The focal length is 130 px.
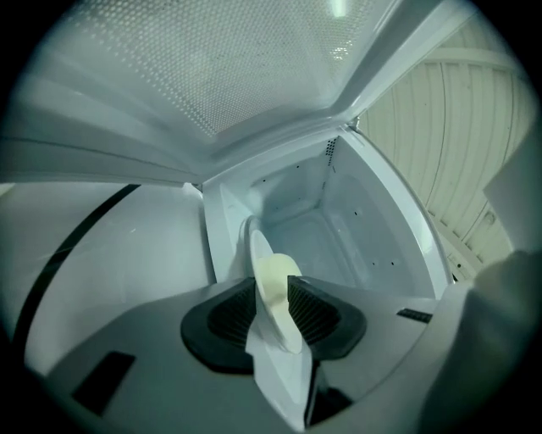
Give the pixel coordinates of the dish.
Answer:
[264,255]

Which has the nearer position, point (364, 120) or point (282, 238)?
point (282, 238)

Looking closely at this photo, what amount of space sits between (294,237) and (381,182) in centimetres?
26.9

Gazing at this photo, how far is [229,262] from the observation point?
12.7 centimetres

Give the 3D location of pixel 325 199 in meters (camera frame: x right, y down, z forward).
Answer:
(0.132, -0.039, 0.300)

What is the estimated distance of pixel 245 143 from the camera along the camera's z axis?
0.404 feet

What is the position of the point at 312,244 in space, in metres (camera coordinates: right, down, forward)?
(0.111, 0.081, 0.341)

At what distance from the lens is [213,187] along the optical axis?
0.159 metres

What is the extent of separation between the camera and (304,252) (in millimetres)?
340

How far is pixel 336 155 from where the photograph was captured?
0.566ft

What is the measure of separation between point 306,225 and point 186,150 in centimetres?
33.0

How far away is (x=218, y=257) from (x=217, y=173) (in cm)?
10.4

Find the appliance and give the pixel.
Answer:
[373,221]

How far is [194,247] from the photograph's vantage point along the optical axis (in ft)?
0.443

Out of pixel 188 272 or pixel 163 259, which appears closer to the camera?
pixel 163 259

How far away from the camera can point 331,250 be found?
0.322 metres

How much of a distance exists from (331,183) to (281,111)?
0.176 m

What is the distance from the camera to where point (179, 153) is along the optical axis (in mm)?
93

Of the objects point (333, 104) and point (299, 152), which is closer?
point (333, 104)
